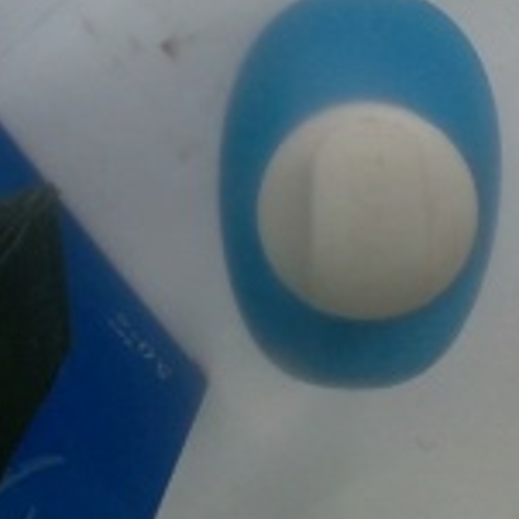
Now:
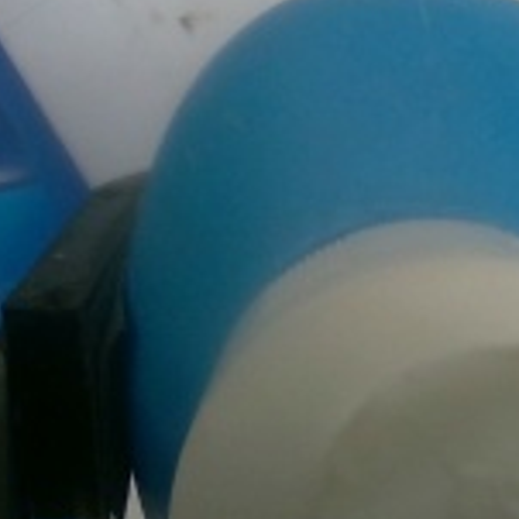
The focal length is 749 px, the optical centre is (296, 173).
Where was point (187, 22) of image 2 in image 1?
[169, 47]
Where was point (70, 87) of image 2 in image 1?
[54, 131]
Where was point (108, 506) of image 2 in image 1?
on the gripper
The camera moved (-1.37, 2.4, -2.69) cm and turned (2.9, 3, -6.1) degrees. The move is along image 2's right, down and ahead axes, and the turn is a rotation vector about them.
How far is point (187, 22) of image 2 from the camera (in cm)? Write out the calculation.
In image 1: (169, 47)
Lens distortion: small
Corrected for the turn = (169, 47) rotated by (-2.9, -3, 6.1) degrees = (142, 70)
Shift in y = 70 - 22 = 48 px
Pixels from centre = 70 - 173 = -103 px
Depth = (focal length × move down - pixels from centre × move ahead) / shift = (749 × 2.4 - (-103) × (-2.69)) / 48 = (1797.6 - 277.07) / 48 = 1520.53 / 48 = 31.7 cm
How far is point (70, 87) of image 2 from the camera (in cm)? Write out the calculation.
In image 1: (54, 131)
Lens distortion: small
Corrected for the turn = (54, 131) rotated by (-2.9, -3, 6.1) degrees = (15, 140)
Shift in x = 15 - 70 = -55 px
Pixels from centre = 15 - 296 = -281 px
Depth = (focal length × move right - pixels from centre × move ahead) / shift = (749 × (-1.37) - (-281) × (-2.69)) / (-55) = (-1026.13 - 755.89) / (-55) = -1782.02 / (-55) = 32.4 cm
